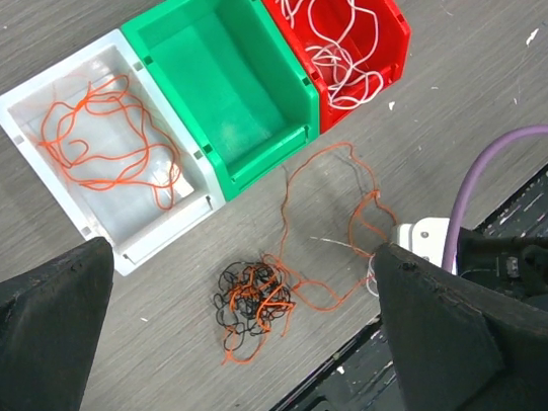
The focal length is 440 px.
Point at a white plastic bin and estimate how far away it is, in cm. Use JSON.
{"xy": [119, 215], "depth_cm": 43.4}
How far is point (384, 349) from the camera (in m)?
0.52
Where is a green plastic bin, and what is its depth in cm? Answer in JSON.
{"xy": [206, 38], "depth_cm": 45.4}
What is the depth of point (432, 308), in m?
0.10
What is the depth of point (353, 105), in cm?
44.3
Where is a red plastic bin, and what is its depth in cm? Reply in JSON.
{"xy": [333, 15], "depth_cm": 47.1}
